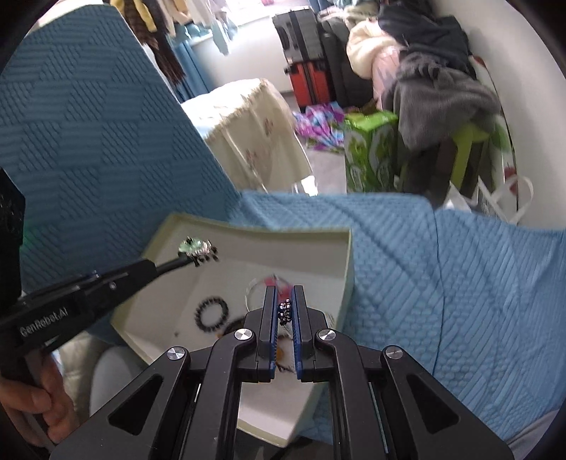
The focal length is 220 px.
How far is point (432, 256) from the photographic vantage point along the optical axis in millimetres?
230

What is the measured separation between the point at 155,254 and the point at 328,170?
3.012 ft

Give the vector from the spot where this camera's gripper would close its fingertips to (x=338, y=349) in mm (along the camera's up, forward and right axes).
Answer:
(-4, -60, 20)

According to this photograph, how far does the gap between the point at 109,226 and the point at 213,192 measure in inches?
7.51

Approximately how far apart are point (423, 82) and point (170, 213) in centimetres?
68.5

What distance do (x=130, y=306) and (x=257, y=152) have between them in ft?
1.532

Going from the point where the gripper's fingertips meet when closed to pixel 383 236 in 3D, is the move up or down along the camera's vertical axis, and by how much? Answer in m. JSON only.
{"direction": "up", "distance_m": 0.036}

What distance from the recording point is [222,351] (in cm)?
6.7

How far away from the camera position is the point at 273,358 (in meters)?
0.071

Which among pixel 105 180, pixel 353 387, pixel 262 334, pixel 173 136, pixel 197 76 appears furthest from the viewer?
pixel 197 76

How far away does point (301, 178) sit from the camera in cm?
80.8

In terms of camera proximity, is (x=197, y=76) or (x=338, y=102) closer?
(x=338, y=102)

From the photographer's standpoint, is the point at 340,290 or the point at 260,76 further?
the point at 260,76

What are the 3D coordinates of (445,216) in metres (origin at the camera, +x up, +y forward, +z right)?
(0.031, 0.257, 0.248)

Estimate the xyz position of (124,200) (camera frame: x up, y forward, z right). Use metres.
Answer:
(0.046, 0.220, -0.198)

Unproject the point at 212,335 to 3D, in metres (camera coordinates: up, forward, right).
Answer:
(-0.135, 0.262, -0.092)

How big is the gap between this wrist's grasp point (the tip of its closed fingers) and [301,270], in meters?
0.139

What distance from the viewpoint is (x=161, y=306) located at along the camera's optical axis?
0.864 ft

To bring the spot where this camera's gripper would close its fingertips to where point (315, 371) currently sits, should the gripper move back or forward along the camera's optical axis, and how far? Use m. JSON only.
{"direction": "back", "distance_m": 0.063}

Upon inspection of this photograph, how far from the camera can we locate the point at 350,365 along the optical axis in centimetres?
6.0

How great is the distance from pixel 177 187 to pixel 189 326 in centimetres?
20.8

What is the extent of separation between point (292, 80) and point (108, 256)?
1470 millimetres

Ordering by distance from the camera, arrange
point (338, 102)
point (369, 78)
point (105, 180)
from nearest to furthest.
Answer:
point (105, 180) < point (369, 78) < point (338, 102)

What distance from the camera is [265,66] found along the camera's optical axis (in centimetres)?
159.3

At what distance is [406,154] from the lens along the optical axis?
1.989 ft

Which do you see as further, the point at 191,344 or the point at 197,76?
the point at 197,76

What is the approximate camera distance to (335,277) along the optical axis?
0.252m
